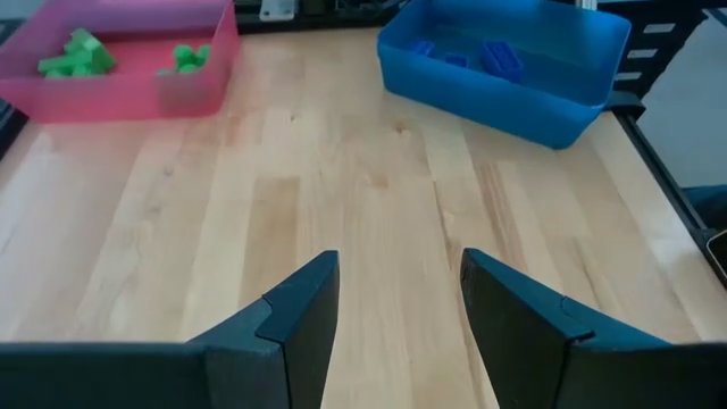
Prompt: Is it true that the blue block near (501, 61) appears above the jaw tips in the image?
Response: Yes.

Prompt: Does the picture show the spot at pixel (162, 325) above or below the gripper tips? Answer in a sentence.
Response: In the picture, the spot at pixel (162, 325) is below the gripper tips.

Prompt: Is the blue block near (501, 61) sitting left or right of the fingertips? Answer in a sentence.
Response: To grasp the blue block near (501, 61), the jaws have to slide right.

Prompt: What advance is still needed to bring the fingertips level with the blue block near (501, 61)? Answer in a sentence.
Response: Along where the gripper points, the separation between its tips and the blue block near (501, 61) is 40.4 centimetres.

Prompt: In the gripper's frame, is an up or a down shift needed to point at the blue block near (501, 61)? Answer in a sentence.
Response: To aim directly at the blue block near (501, 61), the end effector must shift, in its own frame, up.

